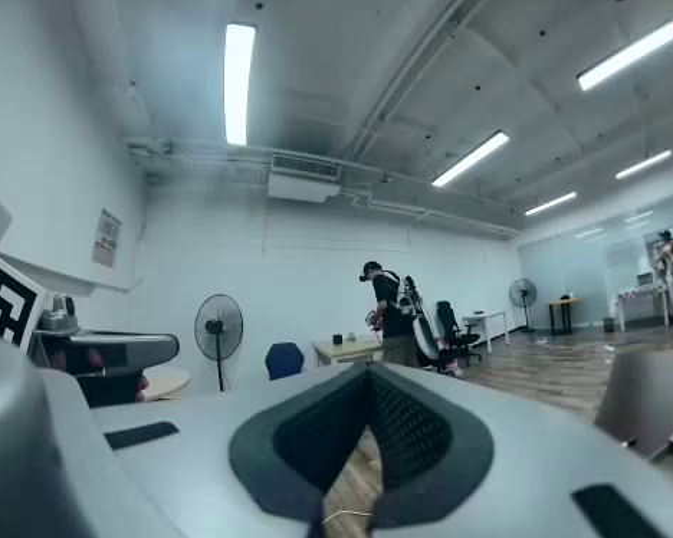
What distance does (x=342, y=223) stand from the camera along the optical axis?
3.36 m

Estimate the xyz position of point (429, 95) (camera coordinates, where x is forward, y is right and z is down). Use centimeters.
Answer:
(196.2, 103.3, -205.0)

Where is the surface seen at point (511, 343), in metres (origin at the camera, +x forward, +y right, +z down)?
(3.366, 3.401, 1.534)

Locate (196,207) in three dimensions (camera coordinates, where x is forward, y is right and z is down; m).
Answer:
(2.741, -1.962, -0.817)

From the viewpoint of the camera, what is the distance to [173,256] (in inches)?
100.29

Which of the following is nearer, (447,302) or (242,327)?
(242,327)

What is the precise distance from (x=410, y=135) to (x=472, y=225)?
2.41 metres

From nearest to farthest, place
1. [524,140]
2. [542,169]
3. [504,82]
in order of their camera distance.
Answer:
[504,82] → [524,140] → [542,169]

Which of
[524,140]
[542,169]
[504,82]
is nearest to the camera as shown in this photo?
[504,82]

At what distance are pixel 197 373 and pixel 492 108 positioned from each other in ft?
16.54

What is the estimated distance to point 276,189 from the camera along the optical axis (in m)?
2.73

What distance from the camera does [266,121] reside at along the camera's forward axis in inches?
89.90

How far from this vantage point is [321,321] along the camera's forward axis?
2978 millimetres

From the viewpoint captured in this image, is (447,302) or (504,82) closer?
(504,82)

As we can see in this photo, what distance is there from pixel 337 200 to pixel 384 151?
1076 millimetres

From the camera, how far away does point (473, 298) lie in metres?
3.86

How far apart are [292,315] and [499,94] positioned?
3.94m

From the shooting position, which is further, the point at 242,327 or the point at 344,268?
the point at 344,268

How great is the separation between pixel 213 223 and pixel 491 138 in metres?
3.51

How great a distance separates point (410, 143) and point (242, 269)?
2.98 m

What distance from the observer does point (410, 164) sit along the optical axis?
3290 millimetres

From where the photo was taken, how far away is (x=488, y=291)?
402.3cm

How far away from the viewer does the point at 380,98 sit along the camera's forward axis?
1.90 metres
